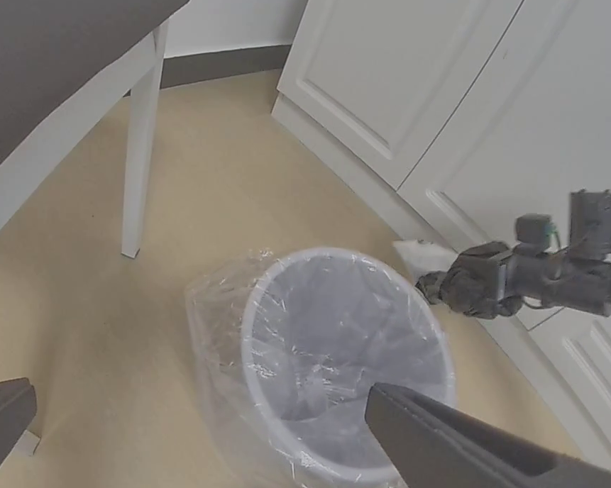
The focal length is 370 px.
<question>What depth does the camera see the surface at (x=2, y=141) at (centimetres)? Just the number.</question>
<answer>10.1</answer>
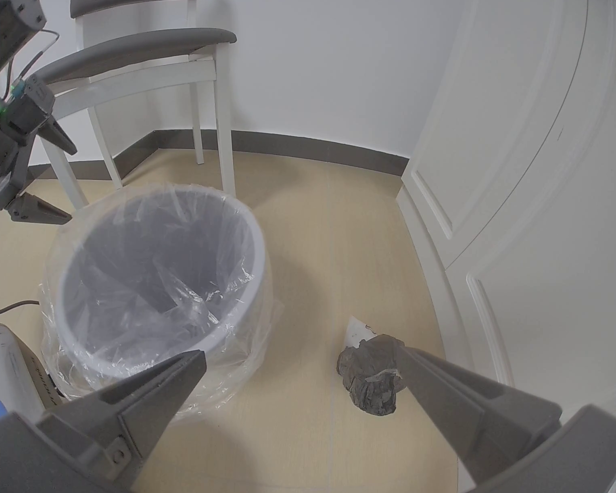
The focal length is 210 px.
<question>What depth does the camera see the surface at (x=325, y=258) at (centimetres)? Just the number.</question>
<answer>51.6</answer>
